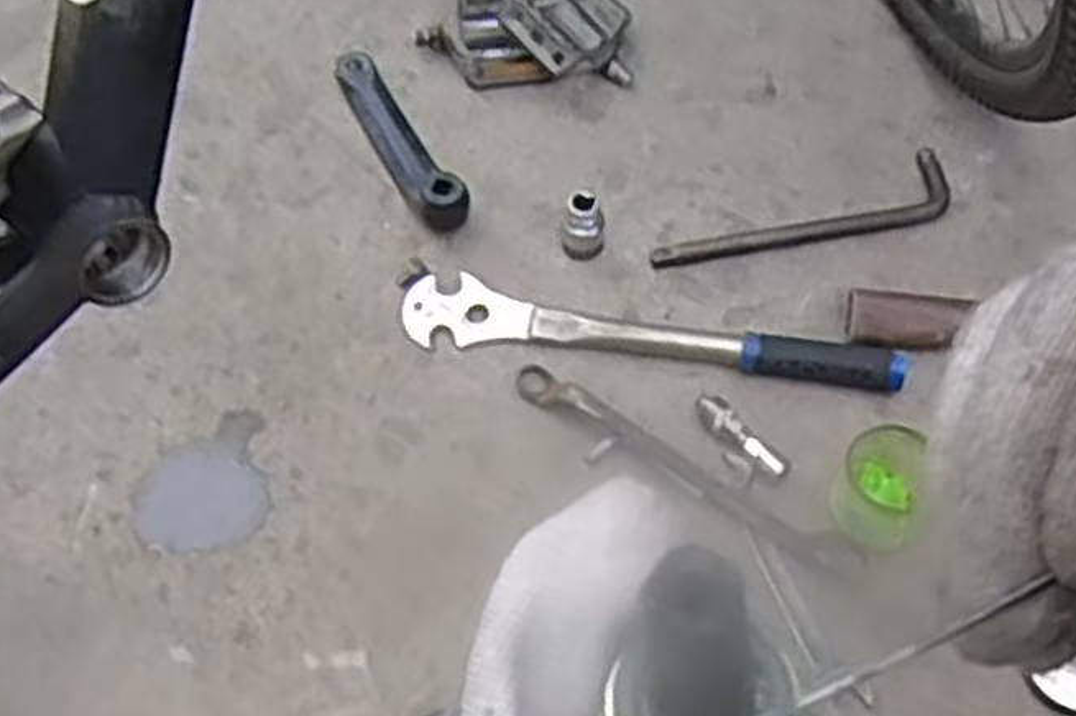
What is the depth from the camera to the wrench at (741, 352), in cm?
85.1
